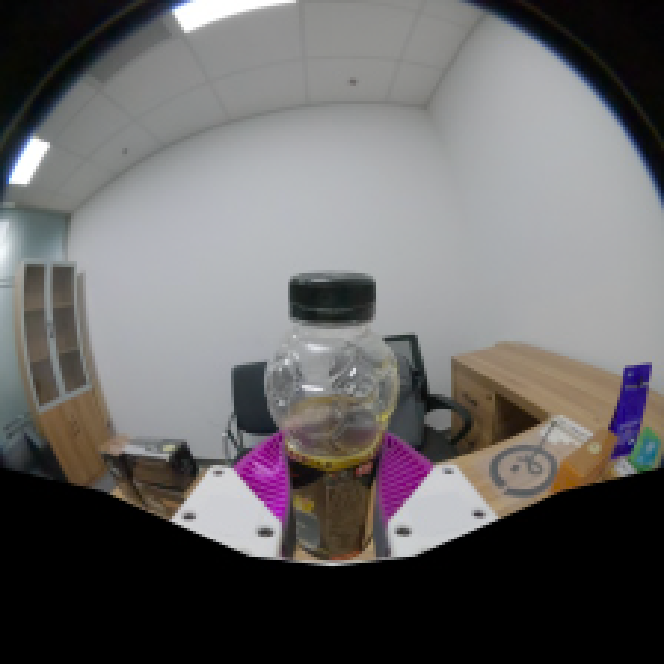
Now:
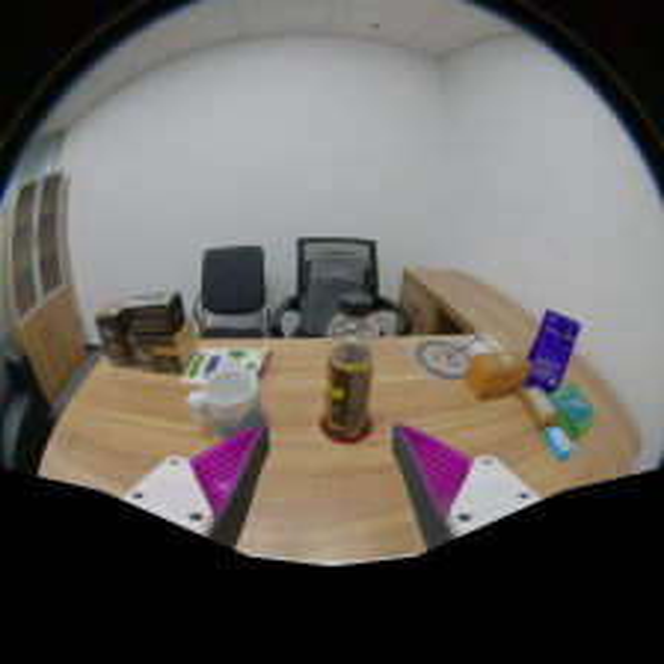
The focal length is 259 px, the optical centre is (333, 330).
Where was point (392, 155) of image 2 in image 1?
[412, 233]
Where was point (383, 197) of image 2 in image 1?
[413, 282]
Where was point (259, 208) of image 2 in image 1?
[285, 317]
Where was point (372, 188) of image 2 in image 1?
[399, 275]
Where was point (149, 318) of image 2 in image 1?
[151, 470]
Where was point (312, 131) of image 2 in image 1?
[325, 223]
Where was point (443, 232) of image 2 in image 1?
[480, 304]
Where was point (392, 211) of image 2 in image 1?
[425, 296]
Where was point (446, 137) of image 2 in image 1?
[458, 197]
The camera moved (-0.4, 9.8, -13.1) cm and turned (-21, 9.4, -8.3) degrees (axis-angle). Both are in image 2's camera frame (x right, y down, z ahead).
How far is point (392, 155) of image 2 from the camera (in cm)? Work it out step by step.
Same point in image 1: (412, 233)
Lens distortion: too large to triangulate
Depth by eye ≈ 139.0 cm
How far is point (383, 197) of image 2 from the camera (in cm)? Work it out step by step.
Same point in image 1: (413, 282)
Lens distortion: too large to triangulate
Depth by eye ≈ 152.8 cm
